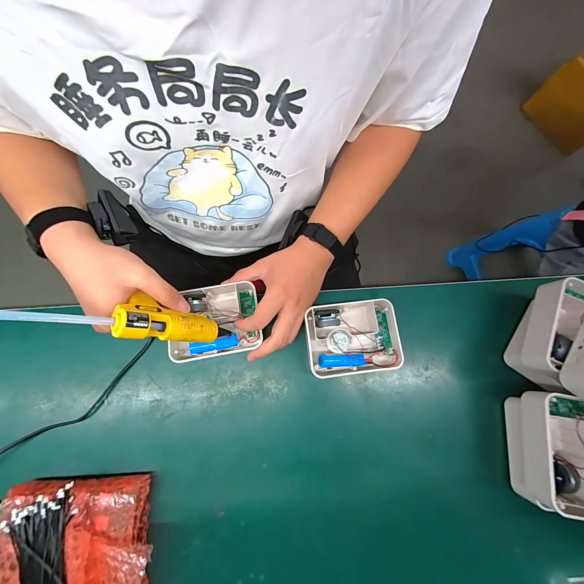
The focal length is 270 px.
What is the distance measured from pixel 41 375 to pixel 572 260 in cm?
112.8

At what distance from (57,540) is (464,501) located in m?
0.509

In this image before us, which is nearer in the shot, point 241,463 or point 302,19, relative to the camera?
point 302,19

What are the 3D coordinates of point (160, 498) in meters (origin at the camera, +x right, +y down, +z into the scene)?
(-0.176, 0.276, 0.360)

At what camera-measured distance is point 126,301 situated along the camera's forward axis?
0.304m

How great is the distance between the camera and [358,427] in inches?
15.46

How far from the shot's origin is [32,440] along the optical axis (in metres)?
0.378

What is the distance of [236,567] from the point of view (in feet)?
1.126

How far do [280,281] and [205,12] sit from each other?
0.836 ft

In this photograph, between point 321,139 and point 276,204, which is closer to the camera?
point 321,139

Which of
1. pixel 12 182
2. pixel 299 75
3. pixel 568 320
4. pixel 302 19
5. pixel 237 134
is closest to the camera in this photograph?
pixel 302 19

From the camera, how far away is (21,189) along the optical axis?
318mm

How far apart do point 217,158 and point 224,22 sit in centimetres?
13.1

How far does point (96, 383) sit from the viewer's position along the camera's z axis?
39.2 centimetres

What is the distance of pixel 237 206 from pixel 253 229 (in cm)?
6.1

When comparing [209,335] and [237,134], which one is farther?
[209,335]

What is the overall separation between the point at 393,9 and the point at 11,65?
0.310 m

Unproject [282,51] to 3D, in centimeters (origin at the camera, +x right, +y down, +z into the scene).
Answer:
(-0.8, -19.1, 21.4)

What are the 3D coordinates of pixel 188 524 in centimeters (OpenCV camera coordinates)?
(-13.6, 30.4, 35.1)

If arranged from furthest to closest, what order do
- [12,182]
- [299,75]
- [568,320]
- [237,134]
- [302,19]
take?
[568,320] → [12,182] → [237,134] → [299,75] → [302,19]

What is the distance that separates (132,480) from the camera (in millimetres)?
347

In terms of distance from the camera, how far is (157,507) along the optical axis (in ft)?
1.171

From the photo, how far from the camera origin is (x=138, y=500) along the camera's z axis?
13.29 inches
